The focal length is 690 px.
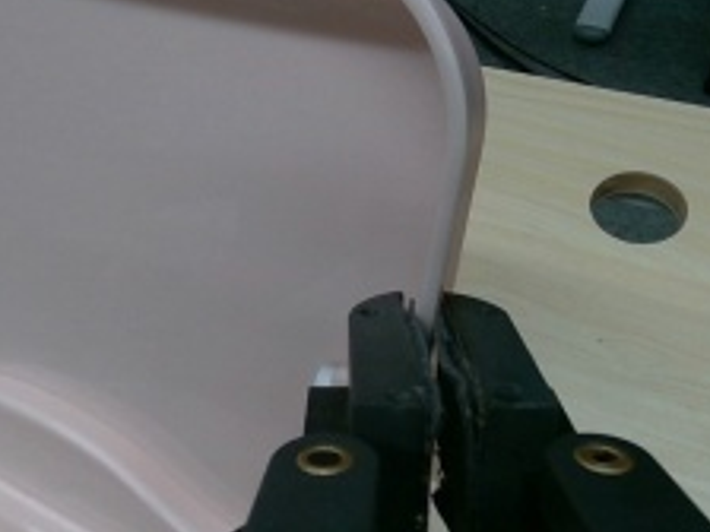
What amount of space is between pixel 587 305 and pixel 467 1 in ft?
4.22

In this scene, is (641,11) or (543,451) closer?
(543,451)

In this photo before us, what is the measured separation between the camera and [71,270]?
0.651 feet

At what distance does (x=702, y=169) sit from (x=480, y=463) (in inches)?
13.99

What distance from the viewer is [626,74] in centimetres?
129.3

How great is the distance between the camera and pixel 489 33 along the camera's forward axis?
141.3cm

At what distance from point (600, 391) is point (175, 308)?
0.692 feet

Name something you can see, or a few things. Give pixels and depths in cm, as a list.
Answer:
- lid [83, 213]: 19.4 cm

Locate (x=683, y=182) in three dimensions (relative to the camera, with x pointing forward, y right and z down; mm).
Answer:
(373, 178, -45)

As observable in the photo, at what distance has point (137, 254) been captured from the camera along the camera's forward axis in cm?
19.0

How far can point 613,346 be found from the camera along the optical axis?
1.069ft

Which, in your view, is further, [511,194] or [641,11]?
[641,11]

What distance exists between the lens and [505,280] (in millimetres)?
356

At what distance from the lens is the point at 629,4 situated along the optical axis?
1395 millimetres

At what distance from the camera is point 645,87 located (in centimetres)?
126.9

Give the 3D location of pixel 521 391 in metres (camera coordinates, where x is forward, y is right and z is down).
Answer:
(0.079, 0.019, 0.015)

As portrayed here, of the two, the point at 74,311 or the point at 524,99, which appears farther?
the point at 524,99

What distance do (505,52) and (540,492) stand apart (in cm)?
140.4
